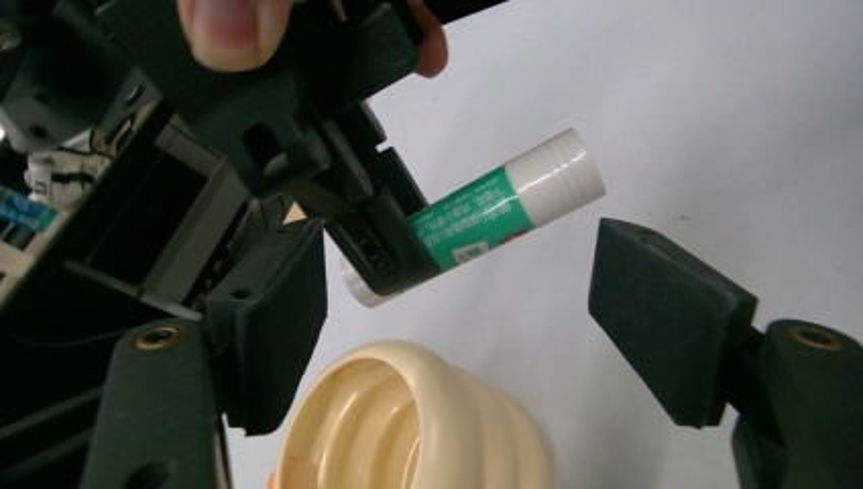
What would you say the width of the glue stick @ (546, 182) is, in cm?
About 2.3 centimetres
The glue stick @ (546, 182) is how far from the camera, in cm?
About 14.5 centimetres
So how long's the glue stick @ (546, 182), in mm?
About 62 millimetres
